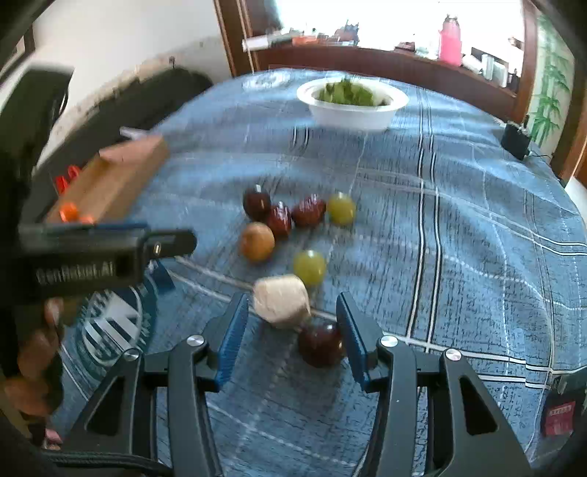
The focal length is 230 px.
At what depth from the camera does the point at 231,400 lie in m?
0.110

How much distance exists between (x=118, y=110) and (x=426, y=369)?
1.388 m

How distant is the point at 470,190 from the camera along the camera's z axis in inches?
7.39

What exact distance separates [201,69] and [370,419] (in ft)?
5.617

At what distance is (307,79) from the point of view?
0.446m

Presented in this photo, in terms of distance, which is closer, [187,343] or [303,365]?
[187,343]

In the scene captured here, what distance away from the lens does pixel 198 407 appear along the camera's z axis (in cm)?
4.7

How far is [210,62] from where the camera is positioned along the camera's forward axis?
43.01 inches

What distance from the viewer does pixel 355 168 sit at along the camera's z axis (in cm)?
22.0

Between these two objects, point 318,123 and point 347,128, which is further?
point 318,123

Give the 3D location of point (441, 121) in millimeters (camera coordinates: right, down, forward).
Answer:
(261, -210, 286)

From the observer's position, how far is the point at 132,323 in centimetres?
14.7

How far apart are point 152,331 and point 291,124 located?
0.989ft

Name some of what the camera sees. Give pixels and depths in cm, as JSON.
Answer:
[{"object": "dark plum", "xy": [320, 343], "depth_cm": 11.1}]

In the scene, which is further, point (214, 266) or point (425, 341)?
point (214, 266)

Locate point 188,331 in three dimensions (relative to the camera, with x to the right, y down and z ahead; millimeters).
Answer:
(-73, 64, 141)

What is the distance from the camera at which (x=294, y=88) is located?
420mm

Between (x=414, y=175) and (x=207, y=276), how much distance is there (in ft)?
0.720
